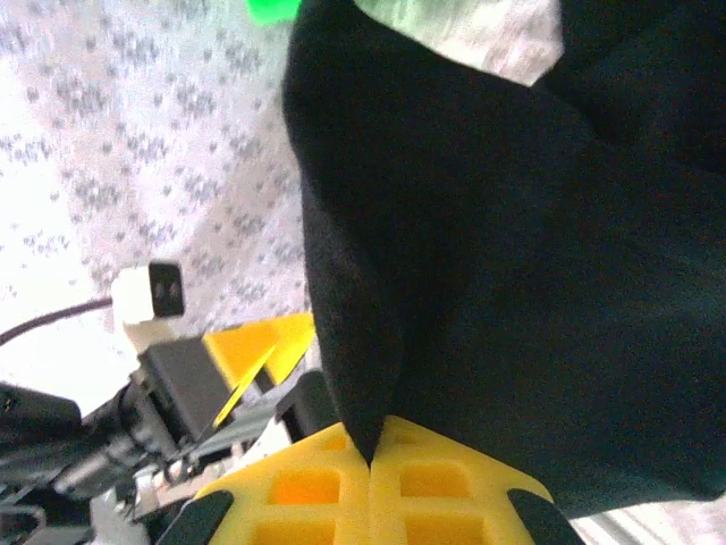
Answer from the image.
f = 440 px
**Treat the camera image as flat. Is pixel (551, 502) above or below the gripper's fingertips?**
below

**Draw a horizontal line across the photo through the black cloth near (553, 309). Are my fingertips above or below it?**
below

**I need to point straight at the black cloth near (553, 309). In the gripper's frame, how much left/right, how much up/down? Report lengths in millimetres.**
78 mm to the right / 20 mm down

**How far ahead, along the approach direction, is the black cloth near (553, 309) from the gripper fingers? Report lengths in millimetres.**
90 mm

